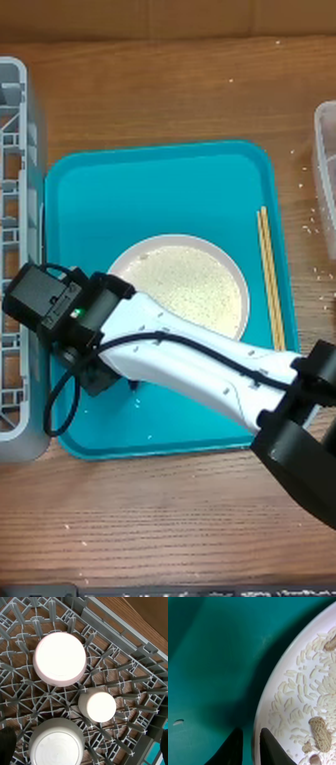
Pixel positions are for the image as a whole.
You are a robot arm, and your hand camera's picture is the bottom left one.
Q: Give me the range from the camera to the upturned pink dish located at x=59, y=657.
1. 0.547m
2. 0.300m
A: 2.
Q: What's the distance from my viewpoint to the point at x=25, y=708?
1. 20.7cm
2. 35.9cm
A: 2.
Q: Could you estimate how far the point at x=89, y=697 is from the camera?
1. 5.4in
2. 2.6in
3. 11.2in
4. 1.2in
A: 3.
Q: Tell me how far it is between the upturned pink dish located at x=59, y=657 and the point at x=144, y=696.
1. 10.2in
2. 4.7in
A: 1.
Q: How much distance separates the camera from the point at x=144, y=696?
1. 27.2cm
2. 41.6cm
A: 2.
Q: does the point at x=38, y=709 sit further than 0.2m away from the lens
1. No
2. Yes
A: 2.
